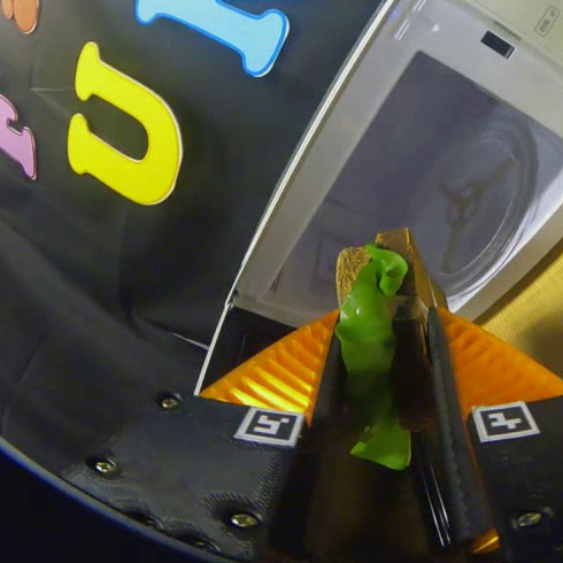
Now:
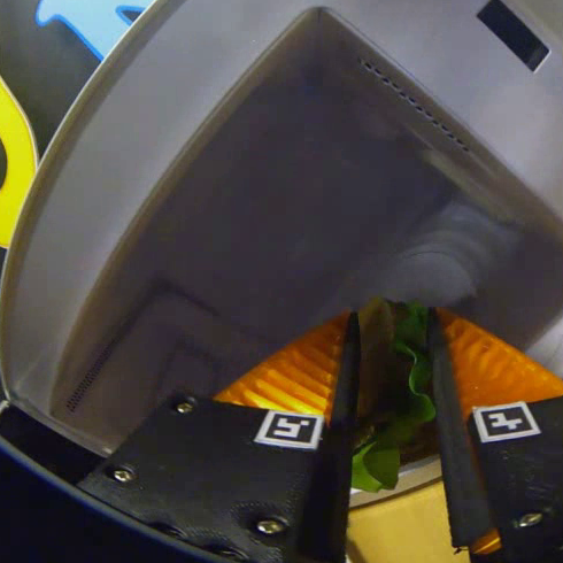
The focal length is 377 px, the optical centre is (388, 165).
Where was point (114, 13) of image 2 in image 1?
[215, 3]
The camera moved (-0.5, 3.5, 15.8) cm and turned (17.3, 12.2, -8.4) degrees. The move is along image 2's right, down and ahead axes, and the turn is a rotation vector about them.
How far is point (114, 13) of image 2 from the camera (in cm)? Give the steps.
In image 1: (215, 3)
Lens distortion: too large to triangulate
Depth ≈ 32.0 cm
